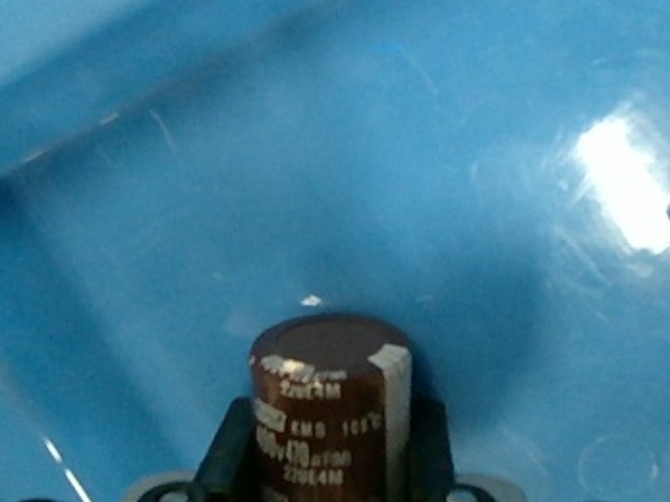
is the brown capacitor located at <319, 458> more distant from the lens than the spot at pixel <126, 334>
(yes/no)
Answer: No.
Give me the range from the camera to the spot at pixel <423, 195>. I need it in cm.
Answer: 14.4 centimetres.
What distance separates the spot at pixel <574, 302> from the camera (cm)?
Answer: 14.7 centimetres.
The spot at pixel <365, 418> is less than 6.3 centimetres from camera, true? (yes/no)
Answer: No.
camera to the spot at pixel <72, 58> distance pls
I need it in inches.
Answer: 4.5 inches.
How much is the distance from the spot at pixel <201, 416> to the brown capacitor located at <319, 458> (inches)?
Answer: 1.6 inches.
